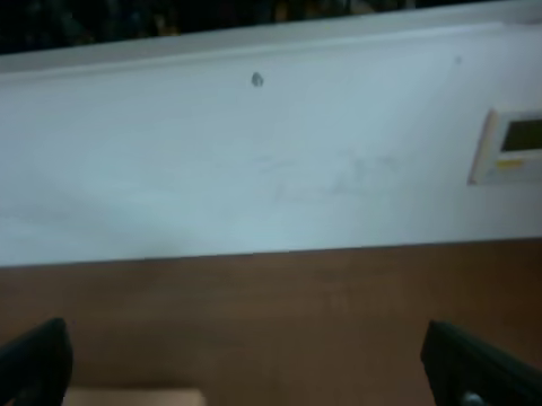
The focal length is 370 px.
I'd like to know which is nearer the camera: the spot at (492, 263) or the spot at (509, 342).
The spot at (509, 342)

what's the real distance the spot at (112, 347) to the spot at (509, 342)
57.9 cm

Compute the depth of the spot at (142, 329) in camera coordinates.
57.4 cm

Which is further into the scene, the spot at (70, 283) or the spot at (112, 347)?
The spot at (70, 283)

